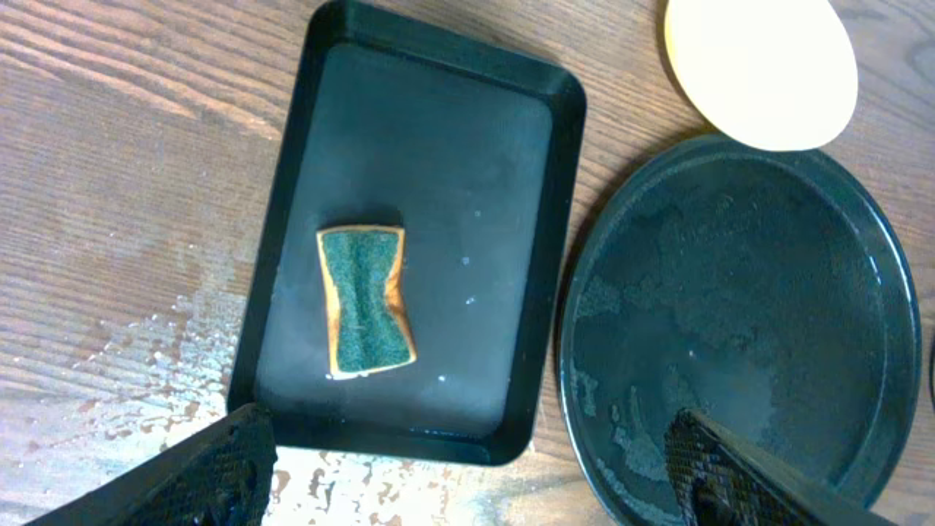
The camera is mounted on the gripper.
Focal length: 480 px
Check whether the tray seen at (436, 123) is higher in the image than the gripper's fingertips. Yes
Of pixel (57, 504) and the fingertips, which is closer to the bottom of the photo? Pixel (57, 504)
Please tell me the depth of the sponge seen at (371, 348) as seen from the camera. 29.4 cm
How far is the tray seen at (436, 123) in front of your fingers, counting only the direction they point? 27.6 cm
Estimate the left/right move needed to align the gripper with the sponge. Left: 6.1 cm
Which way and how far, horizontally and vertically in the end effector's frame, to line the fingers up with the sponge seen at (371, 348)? Left: 6.1 cm; down: 10.4 cm
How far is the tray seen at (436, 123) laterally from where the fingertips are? Left: 2.5 cm
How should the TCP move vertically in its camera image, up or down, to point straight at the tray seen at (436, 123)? Up
